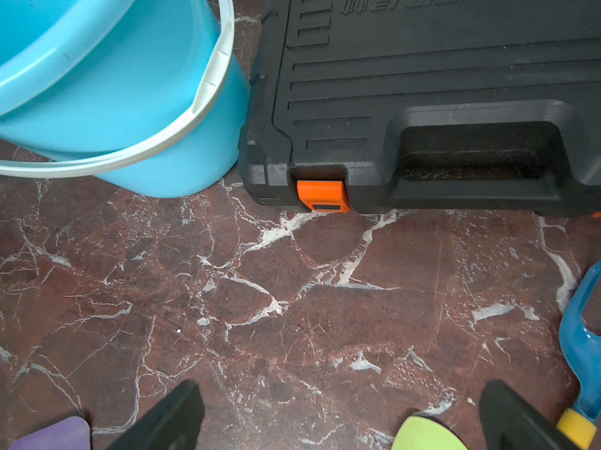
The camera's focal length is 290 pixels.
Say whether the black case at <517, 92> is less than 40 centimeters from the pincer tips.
yes

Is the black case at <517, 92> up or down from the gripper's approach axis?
up

